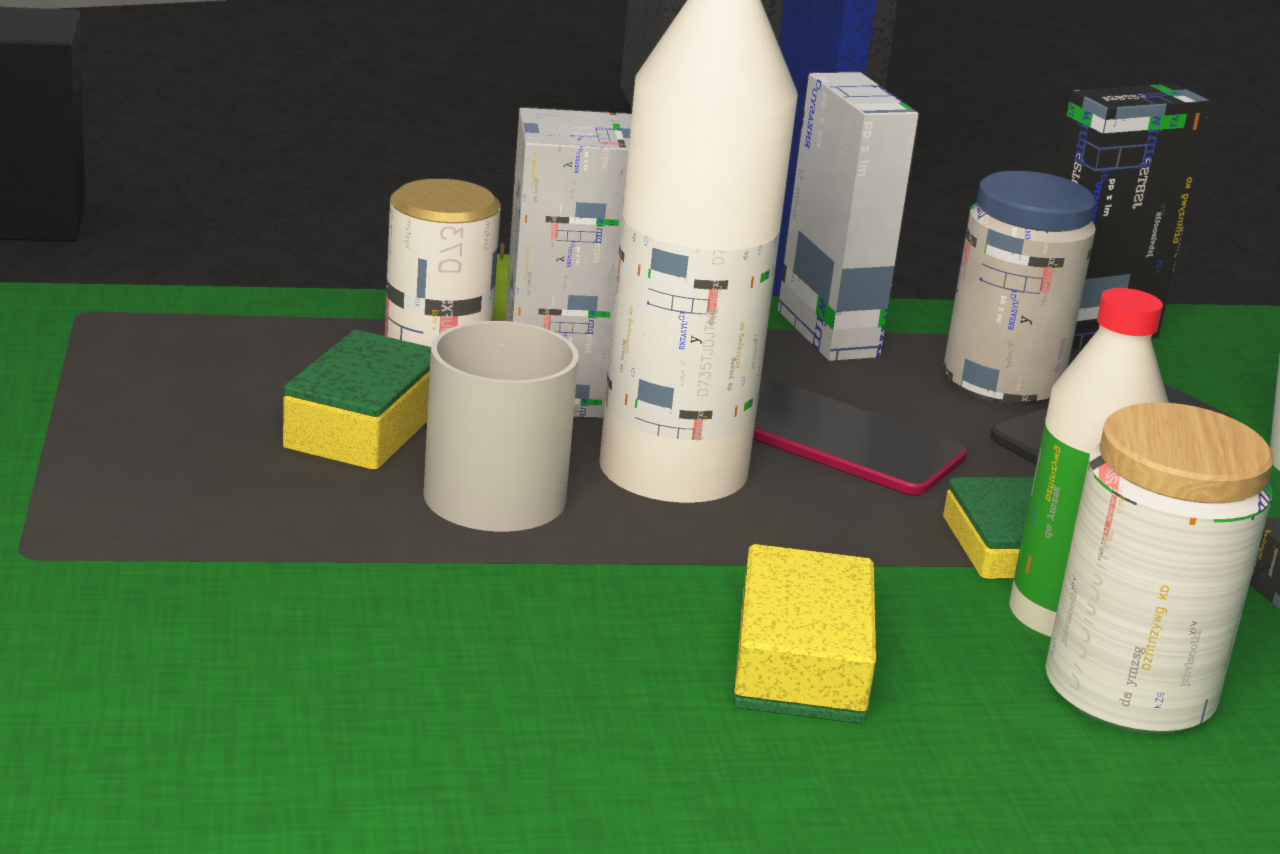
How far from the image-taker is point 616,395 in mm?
1175

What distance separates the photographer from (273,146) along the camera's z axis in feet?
12.342

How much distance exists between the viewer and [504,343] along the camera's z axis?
1.165m

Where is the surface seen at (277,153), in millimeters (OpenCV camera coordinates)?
(-654, -493, 3731)

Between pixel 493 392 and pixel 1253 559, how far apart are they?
0.394m

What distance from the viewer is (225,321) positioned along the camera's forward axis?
1.344 meters

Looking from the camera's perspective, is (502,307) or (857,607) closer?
(857,607)

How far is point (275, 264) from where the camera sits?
3.271 meters

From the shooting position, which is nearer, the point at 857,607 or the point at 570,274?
the point at 857,607

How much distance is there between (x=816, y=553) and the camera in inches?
41.98

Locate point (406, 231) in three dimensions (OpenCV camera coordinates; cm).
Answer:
(-13.8, -11.6, 122.5)

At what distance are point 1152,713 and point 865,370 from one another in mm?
420

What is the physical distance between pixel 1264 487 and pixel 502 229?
260.7 cm

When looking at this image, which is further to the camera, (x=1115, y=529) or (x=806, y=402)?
(x=806, y=402)

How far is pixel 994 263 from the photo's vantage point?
130.1 centimetres

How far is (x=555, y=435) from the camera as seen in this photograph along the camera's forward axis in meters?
1.121

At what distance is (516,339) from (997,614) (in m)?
0.306

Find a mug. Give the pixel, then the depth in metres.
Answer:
[499,425], 1.102 metres
